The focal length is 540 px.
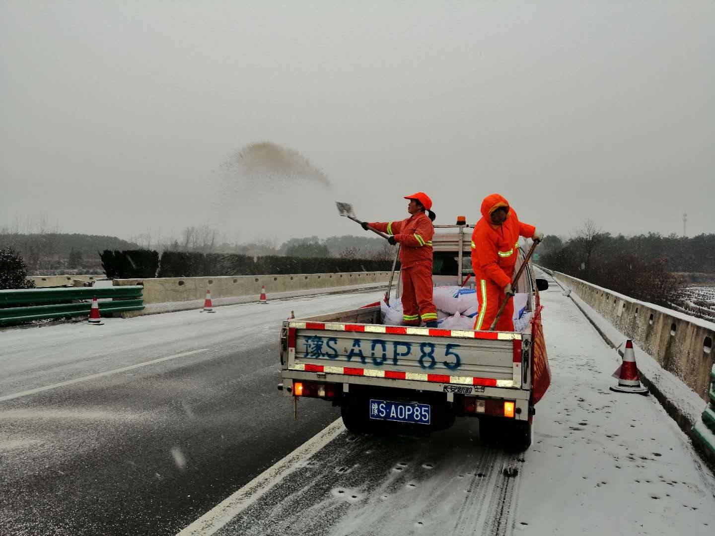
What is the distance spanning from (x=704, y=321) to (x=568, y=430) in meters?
2.28

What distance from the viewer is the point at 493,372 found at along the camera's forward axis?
3838 millimetres

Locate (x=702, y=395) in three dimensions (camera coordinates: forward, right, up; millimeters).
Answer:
(5672, 3608, -1332)

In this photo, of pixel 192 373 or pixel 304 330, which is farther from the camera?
pixel 192 373

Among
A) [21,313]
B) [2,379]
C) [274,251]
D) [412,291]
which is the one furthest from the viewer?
[274,251]

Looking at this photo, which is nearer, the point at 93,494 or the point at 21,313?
the point at 93,494

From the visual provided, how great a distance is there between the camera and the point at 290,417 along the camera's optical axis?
18.6 feet

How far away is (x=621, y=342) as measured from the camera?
1016 centimetres

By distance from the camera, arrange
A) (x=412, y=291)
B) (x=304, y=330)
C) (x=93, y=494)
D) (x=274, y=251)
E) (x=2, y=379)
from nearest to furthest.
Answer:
(x=93, y=494) < (x=304, y=330) < (x=412, y=291) < (x=2, y=379) < (x=274, y=251)

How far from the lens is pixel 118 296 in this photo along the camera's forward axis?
605 inches

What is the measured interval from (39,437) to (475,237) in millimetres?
4438

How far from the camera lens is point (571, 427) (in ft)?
17.7

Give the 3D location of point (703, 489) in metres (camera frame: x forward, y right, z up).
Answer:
(3.91, 2.50, -1.60)

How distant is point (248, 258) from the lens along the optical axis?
34.0 m

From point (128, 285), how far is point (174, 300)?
8.21 ft

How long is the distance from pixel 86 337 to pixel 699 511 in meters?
11.2

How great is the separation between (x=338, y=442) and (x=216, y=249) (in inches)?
1172

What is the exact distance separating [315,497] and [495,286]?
98.6 inches

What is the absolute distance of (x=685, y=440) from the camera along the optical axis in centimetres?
503

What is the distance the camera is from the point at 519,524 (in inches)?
131

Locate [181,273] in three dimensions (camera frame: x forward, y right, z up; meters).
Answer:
(26.02, -8.45, -0.25)

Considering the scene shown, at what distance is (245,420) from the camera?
18.2 ft

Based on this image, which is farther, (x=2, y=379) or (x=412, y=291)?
(x=2, y=379)
